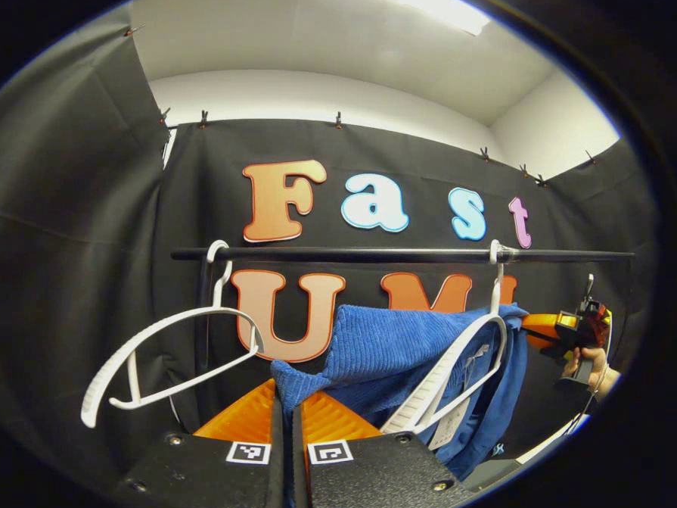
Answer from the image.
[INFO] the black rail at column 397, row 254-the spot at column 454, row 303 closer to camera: The black rail at column 397, row 254.
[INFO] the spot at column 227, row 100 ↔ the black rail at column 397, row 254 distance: 136.0 centimeters.
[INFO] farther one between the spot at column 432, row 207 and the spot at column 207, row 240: The spot at column 432, row 207.
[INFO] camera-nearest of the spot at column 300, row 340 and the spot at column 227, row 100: The spot at column 300, row 340.
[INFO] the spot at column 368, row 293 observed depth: 67.0 centimeters.
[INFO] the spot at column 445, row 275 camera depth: 73.3 centimeters.
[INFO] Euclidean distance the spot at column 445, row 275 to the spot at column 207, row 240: 74.8 centimeters.
